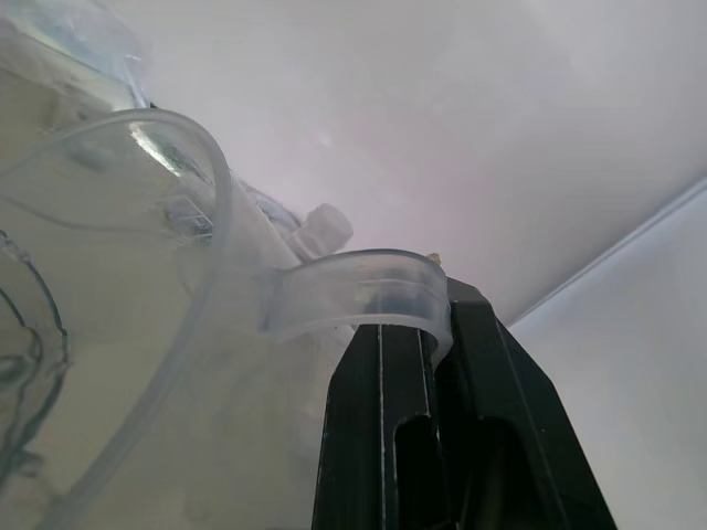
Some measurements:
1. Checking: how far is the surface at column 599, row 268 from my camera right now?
71 cm
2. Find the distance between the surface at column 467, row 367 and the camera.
7 cm
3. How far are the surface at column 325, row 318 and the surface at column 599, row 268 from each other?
77 cm
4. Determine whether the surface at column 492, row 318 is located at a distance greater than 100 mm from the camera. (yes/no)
no
